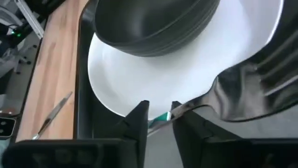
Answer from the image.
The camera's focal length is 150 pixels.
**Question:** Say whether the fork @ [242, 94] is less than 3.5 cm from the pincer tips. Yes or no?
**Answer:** No

